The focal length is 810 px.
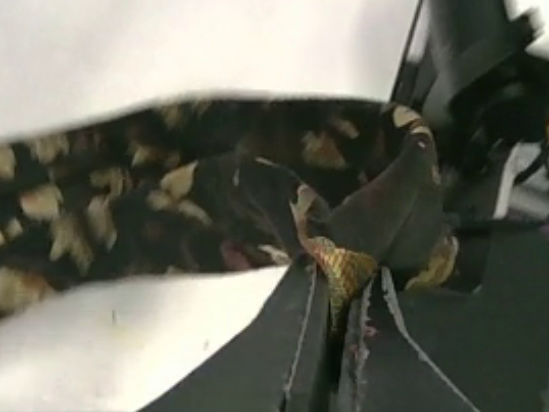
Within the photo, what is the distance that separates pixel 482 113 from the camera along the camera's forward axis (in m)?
0.378

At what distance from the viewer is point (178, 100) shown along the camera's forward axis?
1.469ft

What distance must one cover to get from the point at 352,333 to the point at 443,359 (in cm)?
35.3

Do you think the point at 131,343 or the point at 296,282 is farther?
the point at 131,343

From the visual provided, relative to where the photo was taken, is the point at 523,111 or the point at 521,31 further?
the point at 523,111

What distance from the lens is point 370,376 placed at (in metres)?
0.090

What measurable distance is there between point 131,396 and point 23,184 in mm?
123

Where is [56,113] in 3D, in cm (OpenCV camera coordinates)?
(-12.0, -5.2, 46.0)

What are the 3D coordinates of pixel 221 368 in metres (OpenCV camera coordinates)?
(-0.006, 0.019, 0.095)

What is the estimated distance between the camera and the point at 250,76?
48.9cm

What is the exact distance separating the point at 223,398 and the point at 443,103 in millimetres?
316

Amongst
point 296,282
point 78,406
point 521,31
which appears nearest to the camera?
point 296,282

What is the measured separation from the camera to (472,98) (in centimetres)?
37.2

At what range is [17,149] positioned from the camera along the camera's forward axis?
0.437 meters

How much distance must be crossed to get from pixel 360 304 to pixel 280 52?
15.57 inches

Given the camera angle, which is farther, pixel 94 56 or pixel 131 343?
pixel 94 56

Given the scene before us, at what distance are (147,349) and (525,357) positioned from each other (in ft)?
0.693

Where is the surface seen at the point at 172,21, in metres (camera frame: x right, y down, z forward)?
(-0.061, -0.112, 0.494)

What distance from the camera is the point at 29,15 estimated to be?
480 millimetres

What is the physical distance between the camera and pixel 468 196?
0.476 metres

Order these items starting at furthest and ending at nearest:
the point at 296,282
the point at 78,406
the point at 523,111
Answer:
1. the point at 78,406
2. the point at 523,111
3. the point at 296,282

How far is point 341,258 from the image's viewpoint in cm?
13.1

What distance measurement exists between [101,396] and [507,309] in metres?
0.230
